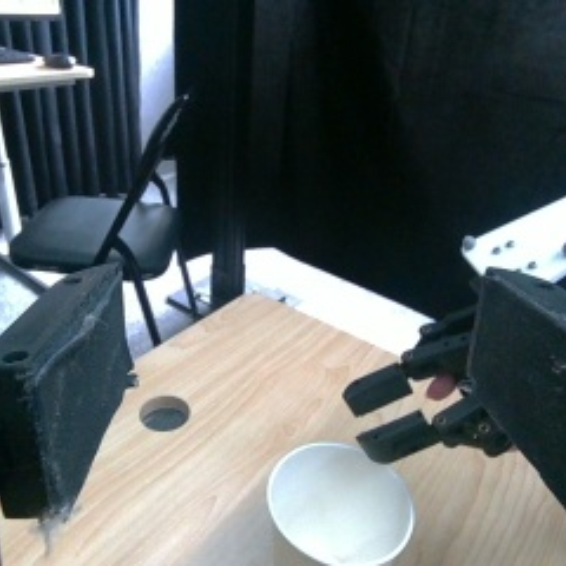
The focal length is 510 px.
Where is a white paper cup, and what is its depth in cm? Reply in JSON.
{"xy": [338, 496], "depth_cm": 34.6}
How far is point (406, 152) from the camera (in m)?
1.31
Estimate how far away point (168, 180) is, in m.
2.53
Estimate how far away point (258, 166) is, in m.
1.61
